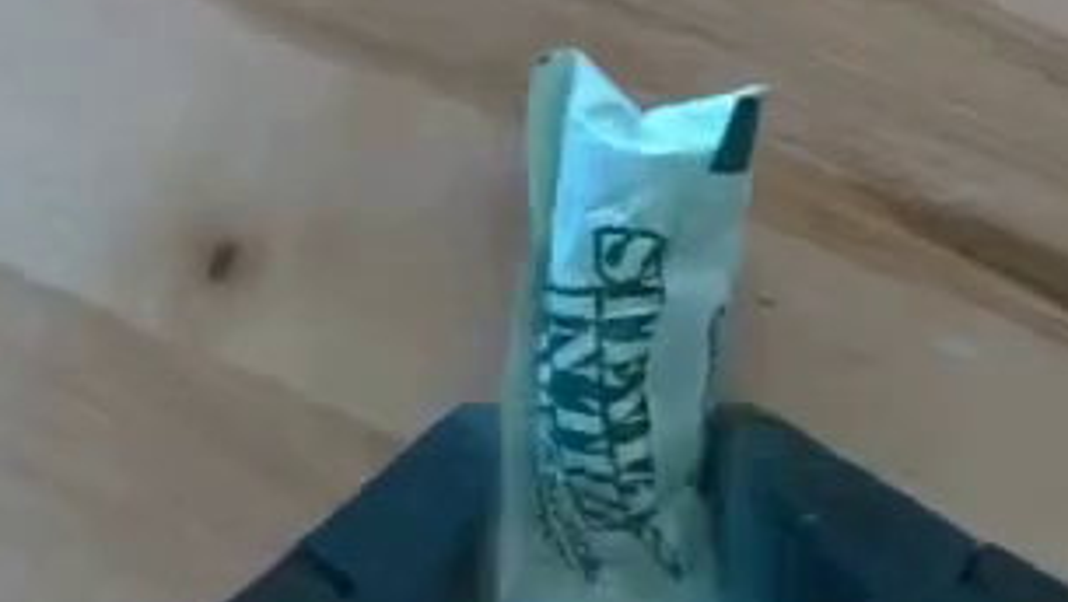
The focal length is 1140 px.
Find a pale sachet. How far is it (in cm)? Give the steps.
Pixel: (611, 596)
Edge pixels: (501, 395), (715, 397)
Apparent size = sqrt((715 - 501)^2 + (397 - 395)^2) = 214 px
True size ≈ 2.0 cm
Distance = focal length * true size / apparent size = 1140 * 2.0 / 214 = 10.7 cm
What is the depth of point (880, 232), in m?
0.103
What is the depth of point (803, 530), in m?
0.083
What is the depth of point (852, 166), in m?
0.103
